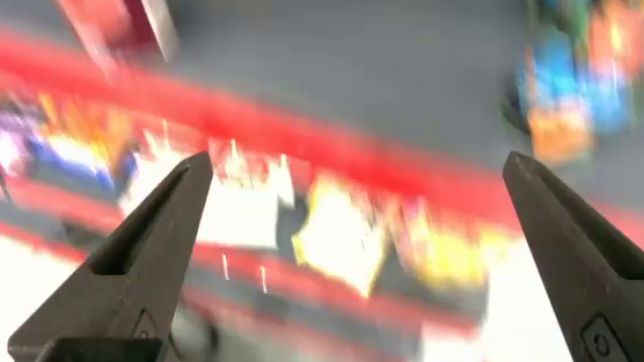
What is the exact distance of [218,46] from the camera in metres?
0.277

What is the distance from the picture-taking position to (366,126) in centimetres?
25.0

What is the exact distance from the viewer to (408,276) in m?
0.617

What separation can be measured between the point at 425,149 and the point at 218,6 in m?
0.197

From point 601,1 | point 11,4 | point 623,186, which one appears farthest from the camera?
point 11,4

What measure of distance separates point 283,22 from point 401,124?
0.126 metres

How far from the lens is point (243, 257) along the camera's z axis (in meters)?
0.632

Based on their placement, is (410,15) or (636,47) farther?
(410,15)

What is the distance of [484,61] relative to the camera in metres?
0.289

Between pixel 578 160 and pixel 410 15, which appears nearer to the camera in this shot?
pixel 578 160

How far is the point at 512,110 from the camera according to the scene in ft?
0.830

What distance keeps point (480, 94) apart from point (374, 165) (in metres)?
0.094

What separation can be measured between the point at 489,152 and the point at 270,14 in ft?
0.634

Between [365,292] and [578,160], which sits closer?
[578,160]

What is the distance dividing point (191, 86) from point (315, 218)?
397 millimetres

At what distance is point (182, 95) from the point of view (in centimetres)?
26.4

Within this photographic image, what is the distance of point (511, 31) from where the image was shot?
31.1 cm

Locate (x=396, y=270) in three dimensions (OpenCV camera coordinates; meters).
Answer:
(0.120, 0.145, 0.621)

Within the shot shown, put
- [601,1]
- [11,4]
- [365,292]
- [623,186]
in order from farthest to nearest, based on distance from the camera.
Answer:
[365,292] > [11,4] > [623,186] > [601,1]

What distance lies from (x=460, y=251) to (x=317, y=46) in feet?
1.339

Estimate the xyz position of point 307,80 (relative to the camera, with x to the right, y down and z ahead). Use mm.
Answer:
(-11, -70, 266)

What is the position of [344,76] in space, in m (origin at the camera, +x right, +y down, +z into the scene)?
(0.015, -0.073, 0.270)

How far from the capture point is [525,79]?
235mm
